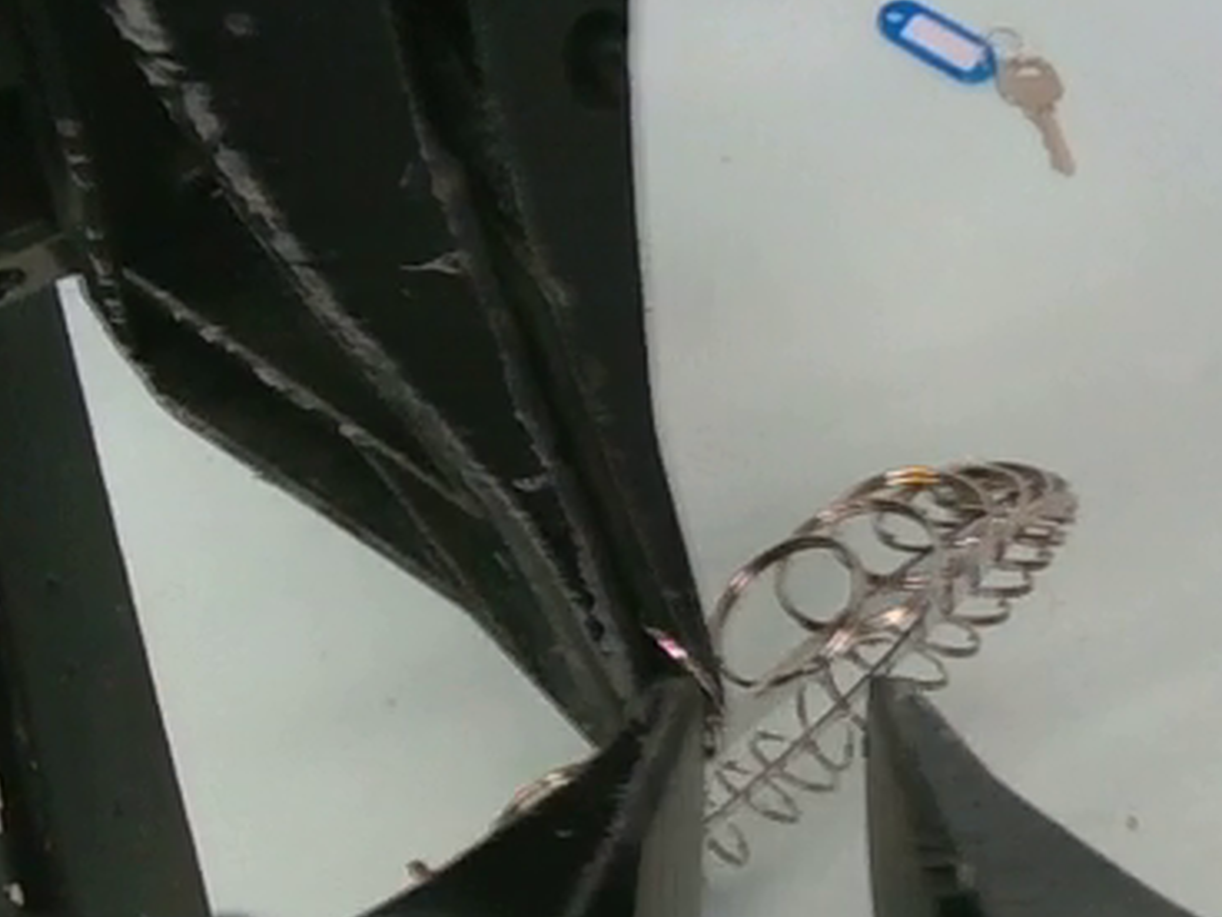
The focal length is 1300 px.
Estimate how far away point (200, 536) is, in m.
0.367
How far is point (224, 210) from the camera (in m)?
0.141
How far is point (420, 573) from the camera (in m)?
0.163
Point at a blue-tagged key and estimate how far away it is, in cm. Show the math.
Pixel: (931, 38)
Edge pixels: (880, 10), (994, 71)
Apparent size = √((994 − 880)² + (71 − 10)²) = 129 px
True size ≈ 4.9 cm
Depth = focal length × true size / apparent size = 1300 × 4.9 / 129 = 49.4 cm
